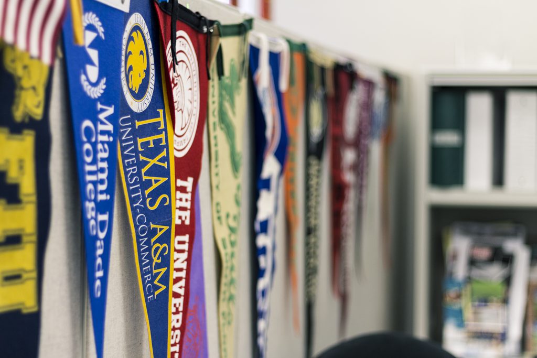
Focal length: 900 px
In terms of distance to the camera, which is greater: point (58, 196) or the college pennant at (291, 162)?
The college pennant at (291, 162) is more distant.

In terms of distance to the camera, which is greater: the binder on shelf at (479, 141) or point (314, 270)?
The binder on shelf at (479, 141) is more distant.

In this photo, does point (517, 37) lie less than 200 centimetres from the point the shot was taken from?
No.

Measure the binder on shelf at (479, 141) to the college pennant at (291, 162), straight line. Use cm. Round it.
Approximately 96 centimetres.

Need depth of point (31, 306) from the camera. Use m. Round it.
1.30 metres or so.

